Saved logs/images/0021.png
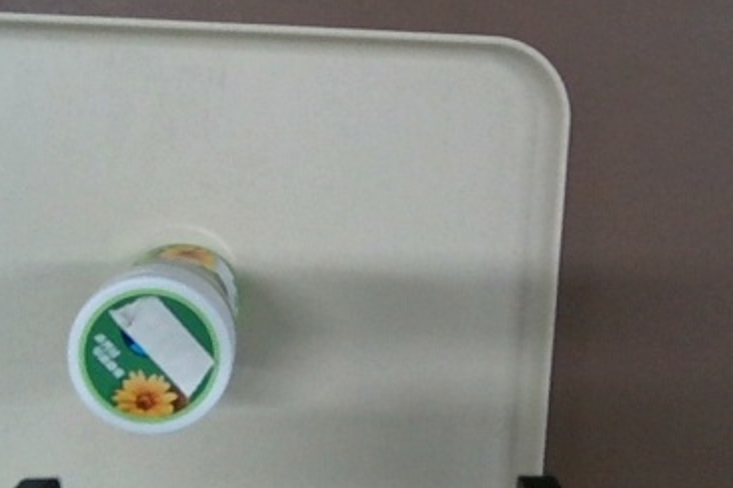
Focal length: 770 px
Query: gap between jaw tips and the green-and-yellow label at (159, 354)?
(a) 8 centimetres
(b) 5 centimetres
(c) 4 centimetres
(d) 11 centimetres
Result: d
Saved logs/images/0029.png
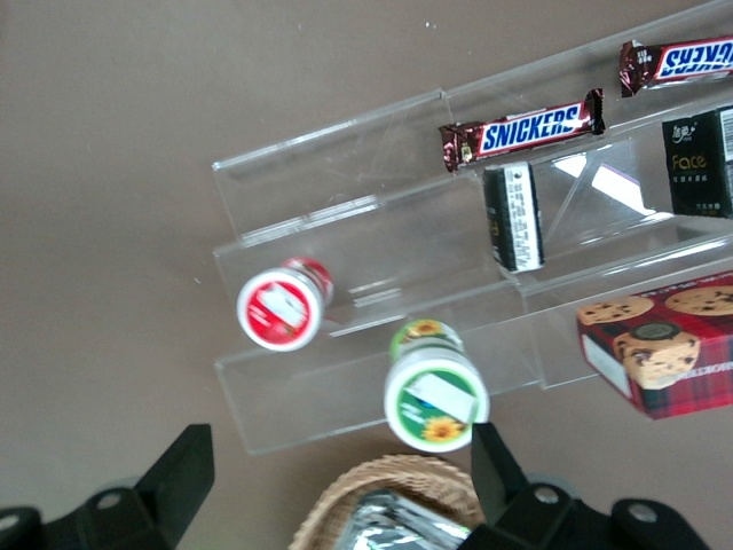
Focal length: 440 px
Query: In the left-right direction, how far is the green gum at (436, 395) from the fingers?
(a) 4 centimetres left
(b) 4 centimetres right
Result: b
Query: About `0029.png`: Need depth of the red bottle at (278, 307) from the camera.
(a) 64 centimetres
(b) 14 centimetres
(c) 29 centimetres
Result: c
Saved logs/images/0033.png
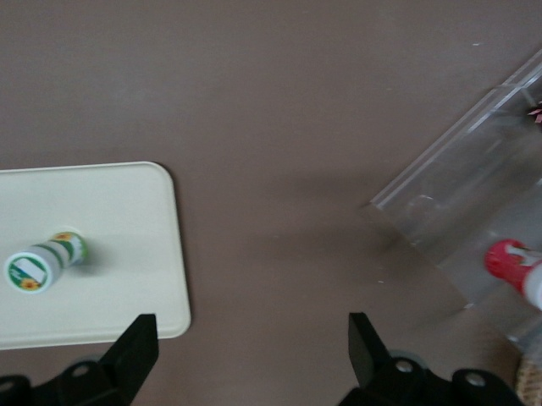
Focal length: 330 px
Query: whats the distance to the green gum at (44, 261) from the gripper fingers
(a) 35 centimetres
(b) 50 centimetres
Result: a
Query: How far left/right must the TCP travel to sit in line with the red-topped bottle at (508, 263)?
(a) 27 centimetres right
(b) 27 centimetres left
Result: a
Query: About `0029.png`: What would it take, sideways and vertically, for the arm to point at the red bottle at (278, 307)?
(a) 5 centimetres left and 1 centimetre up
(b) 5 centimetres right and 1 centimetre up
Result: a
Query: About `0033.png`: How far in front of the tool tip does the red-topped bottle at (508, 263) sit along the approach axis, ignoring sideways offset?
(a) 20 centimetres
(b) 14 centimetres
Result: a
